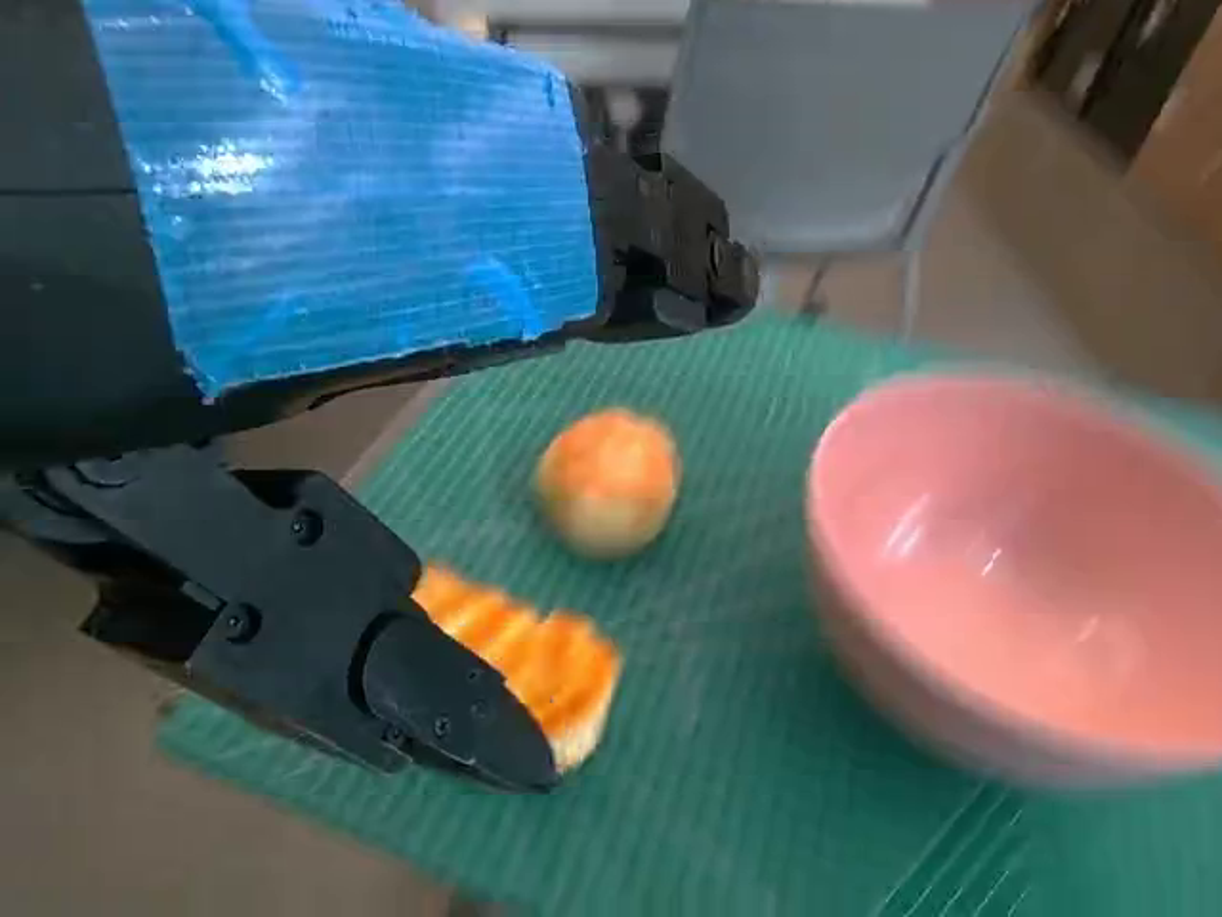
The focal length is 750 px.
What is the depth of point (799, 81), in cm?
94.9
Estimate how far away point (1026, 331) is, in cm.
187.2
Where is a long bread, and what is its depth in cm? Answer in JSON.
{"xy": [526, 660], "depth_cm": 30.3}
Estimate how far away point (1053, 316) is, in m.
1.93
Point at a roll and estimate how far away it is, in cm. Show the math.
Location: (608, 478)
Endpoints: (545, 517), (676, 451)
Apparent span = √((676 − 545)² + (517 − 451)²) = 147 px
Actual span ≈ 7.7 cm
Depth = focal length × actual span ÷ apparent span = 750 × 7.7 ÷ 147 = 39.3 cm
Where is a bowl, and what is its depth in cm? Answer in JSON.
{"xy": [1012, 574], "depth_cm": 38.6}
